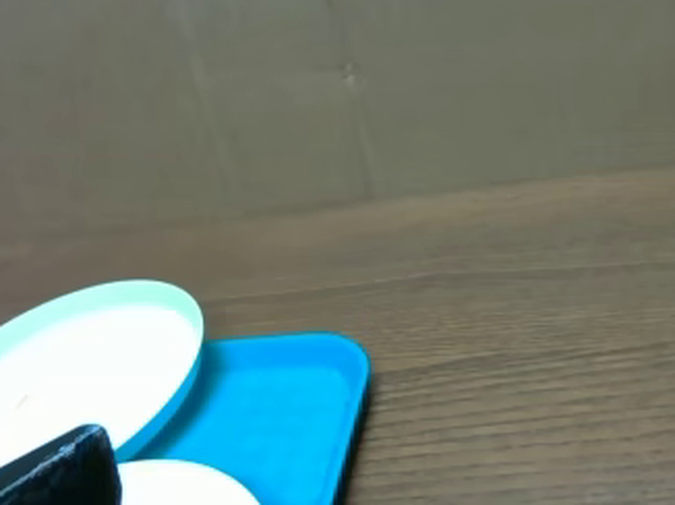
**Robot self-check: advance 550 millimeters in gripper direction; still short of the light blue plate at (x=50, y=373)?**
No.

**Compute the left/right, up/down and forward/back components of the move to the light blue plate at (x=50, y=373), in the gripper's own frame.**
Left 263 millimeters, down 213 millimeters, forward 294 millimeters.

